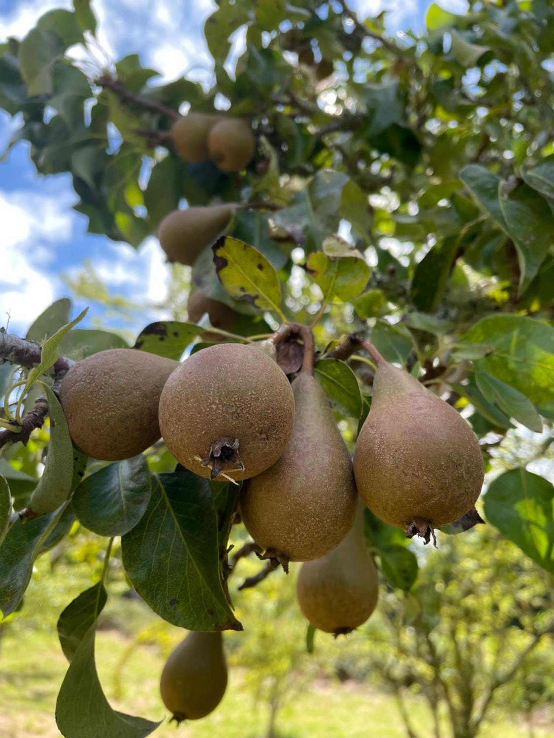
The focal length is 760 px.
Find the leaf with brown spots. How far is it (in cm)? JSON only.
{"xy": [246, 273], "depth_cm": 39.8}
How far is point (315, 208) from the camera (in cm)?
51.5
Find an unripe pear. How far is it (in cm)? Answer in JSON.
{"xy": [416, 455], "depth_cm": 30.0}
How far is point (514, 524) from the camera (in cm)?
42.6
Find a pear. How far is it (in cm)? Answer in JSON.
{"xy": [303, 484], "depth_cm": 30.8}
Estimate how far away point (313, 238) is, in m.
0.50
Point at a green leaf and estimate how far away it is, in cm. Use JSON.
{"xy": [178, 555], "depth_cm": 34.3}
